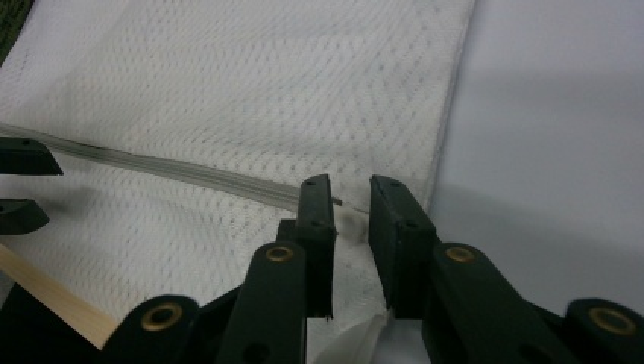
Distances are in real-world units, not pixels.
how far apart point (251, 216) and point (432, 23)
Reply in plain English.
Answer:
The direct distance between point (251, 216) and point (432, 23) works out to 114 millimetres.
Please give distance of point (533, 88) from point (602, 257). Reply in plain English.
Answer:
Point (533, 88) and point (602, 257) sit about 59 millimetres from each other.
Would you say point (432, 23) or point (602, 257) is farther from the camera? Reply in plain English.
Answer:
From the camera's viewpoint, the farther of point (432, 23) and point (602, 257) is point (432, 23).
